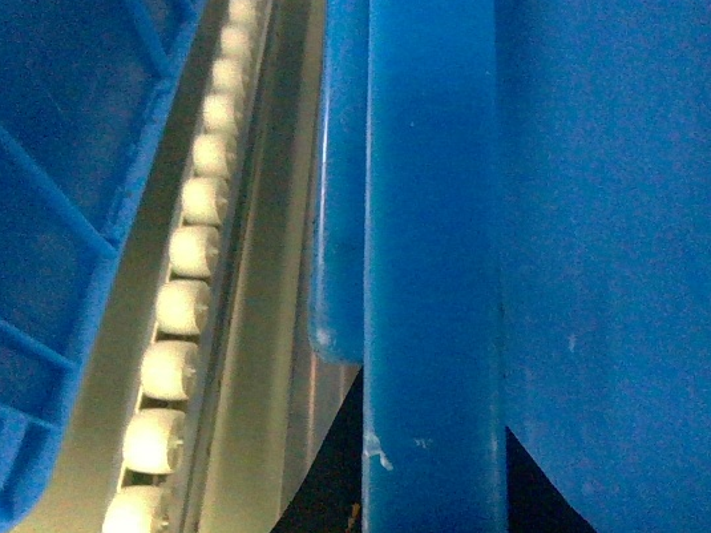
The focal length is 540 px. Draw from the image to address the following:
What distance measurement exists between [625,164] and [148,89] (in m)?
0.28

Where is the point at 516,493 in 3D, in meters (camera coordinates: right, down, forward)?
(0.022, 0.031, 0.072)

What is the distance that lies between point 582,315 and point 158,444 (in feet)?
0.65

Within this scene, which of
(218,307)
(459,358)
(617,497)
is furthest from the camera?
(218,307)

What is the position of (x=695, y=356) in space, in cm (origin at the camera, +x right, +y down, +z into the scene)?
(12.9, 3.4, 20.0)

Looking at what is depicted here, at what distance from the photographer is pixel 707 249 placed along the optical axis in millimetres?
217

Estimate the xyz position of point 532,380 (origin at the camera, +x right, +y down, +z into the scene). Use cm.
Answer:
(7.3, 4.7, 22.1)

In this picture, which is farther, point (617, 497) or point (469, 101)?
point (617, 497)

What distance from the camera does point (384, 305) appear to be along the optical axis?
0.06 metres

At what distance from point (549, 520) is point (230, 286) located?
0.28 meters

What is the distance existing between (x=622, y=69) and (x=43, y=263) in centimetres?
26.9

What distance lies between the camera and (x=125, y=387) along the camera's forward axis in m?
0.32

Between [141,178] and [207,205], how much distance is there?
40mm

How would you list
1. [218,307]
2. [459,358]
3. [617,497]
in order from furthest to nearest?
[218,307] > [617,497] > [459,358]

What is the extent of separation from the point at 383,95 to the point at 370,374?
0.03m

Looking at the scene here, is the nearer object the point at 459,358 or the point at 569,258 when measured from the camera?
the point at 459,358

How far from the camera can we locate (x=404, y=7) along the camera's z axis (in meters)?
0.07

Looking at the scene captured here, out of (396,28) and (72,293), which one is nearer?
(396,28)

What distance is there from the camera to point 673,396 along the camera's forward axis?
19.6cm

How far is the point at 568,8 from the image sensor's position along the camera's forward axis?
9.33 inches

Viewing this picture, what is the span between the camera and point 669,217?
21.8 cm

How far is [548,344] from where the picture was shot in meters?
0.22

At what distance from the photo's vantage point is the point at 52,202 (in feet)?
0.78
